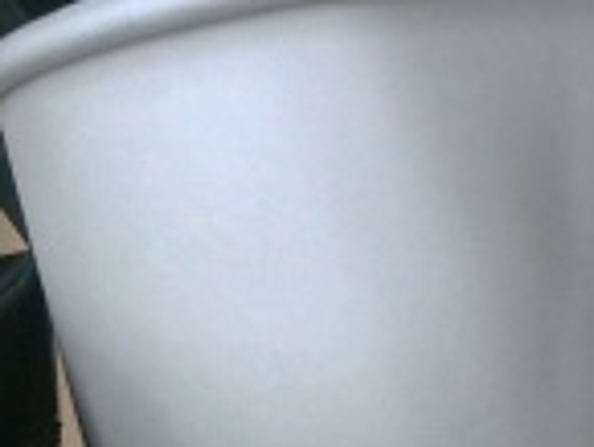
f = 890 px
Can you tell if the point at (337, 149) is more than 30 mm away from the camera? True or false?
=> true
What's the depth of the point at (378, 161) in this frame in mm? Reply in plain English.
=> I'd estimate 56 mm.
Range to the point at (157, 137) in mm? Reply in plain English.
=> 60 mm or so.
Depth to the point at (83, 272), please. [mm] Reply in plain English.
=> The camera is 68 mm from the point at (83, 272).
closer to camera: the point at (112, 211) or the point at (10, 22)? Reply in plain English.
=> That would be the point at (112, 211).
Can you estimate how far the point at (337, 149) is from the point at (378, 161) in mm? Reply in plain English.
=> Around 3 mm.
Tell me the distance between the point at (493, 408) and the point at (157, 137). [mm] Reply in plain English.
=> Estimated: 29 mm.
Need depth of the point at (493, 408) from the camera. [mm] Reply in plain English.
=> It's roughly 58 mm from the lens.
